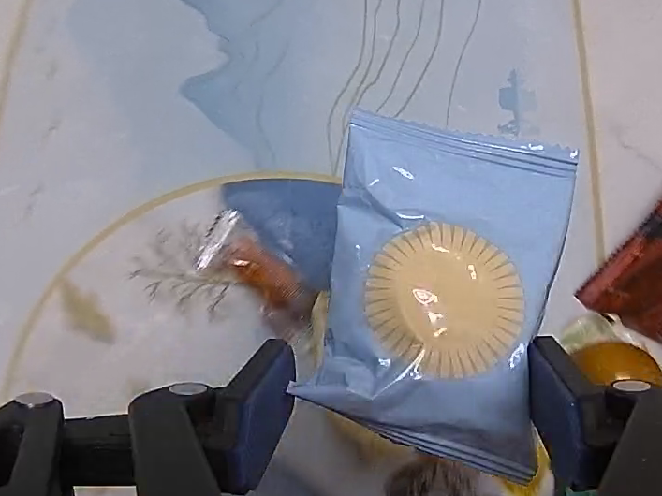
I'm curious how wide the matte blue sun-printed sachet is. Measure in centimetres.
4.8
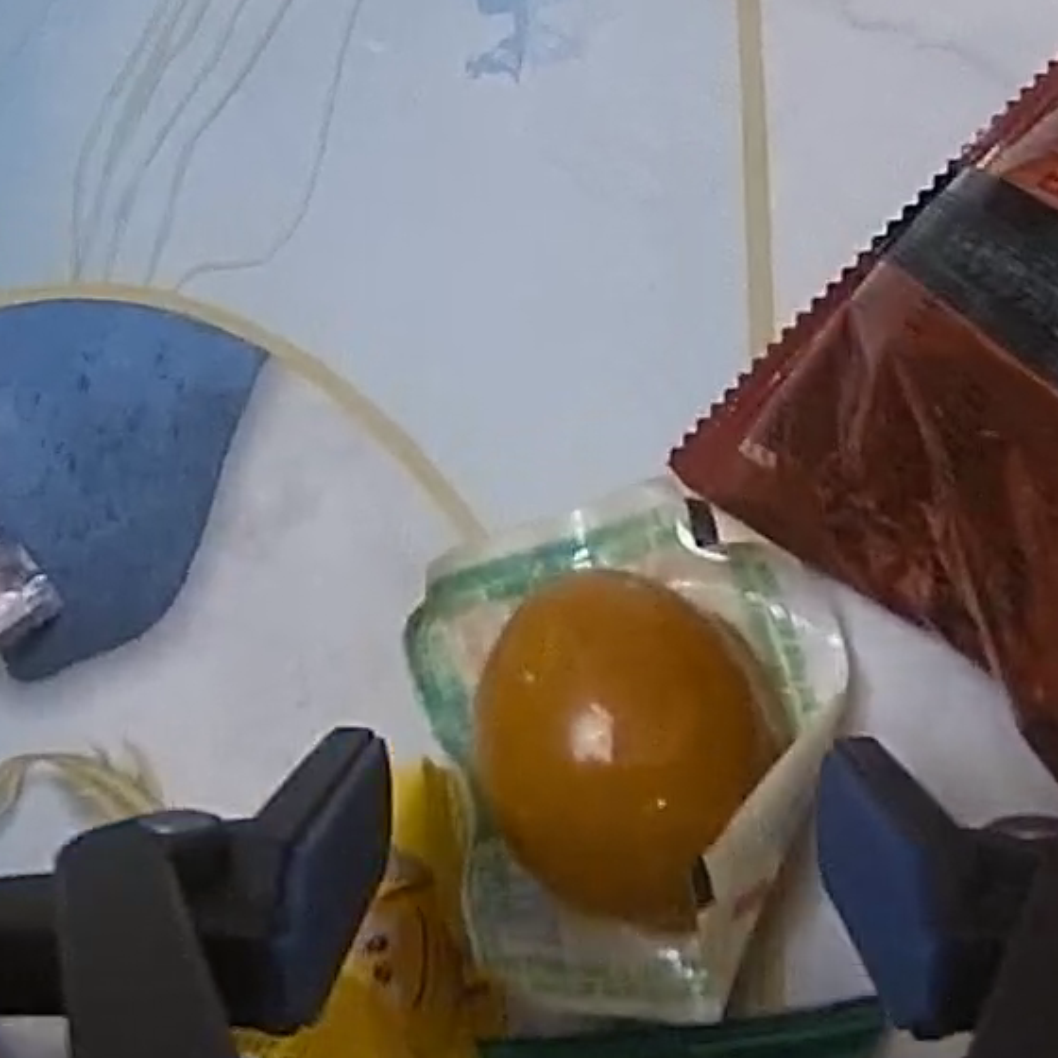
I'm curious how wide the brown egg is. Measure in centimetres.
3.2
